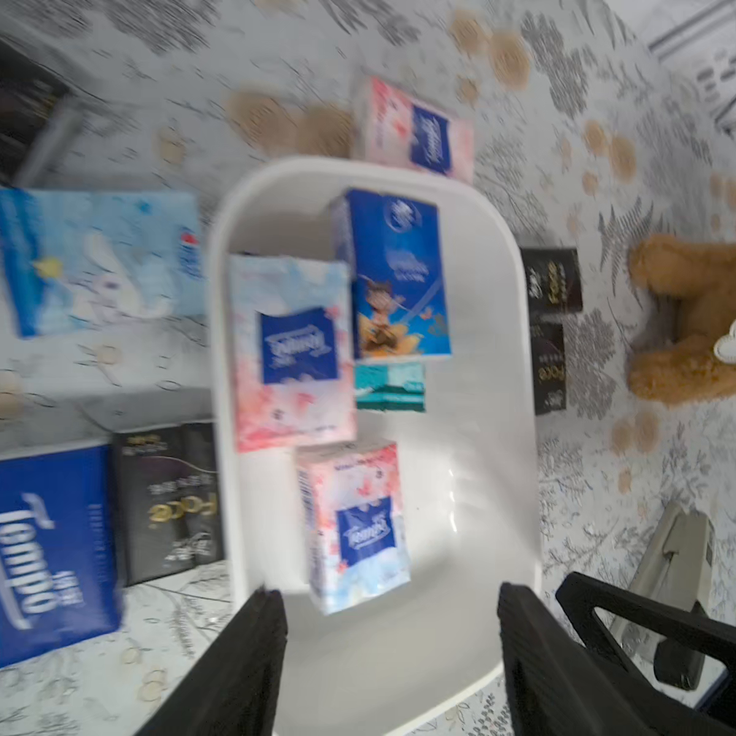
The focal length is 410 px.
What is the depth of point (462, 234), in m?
0.237
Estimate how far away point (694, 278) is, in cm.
36.0
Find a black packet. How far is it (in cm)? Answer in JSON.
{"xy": [166, 527], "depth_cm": 18.1}
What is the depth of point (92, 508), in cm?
16.4
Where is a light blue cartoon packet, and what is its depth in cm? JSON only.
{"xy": [101, 254], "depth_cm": 16.6}
